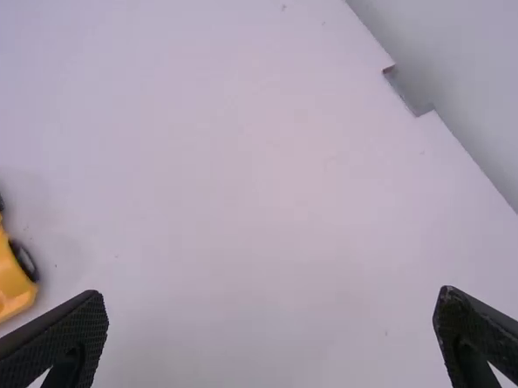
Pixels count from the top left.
Question: Depth to the black wheel at (23, 256), please. (in cm)
Answer: 18.7 cm

Question: Which way must you shift to be aligned with the black wheel at (23, 256): left or right?
Answer: Left

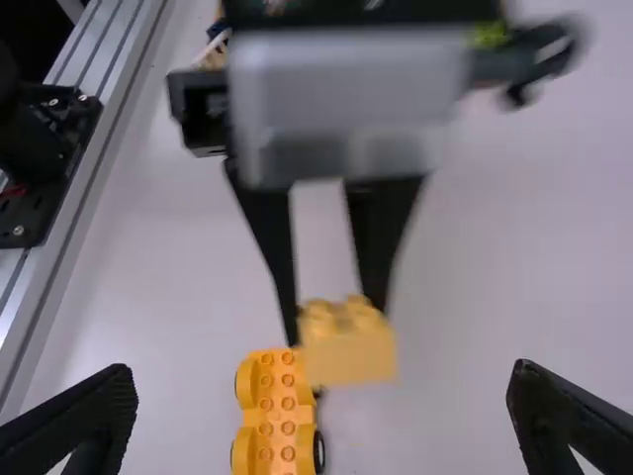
Question: Depth to the yellow block at (348, 338), please. (in cm)
Answer: 13.7 cm

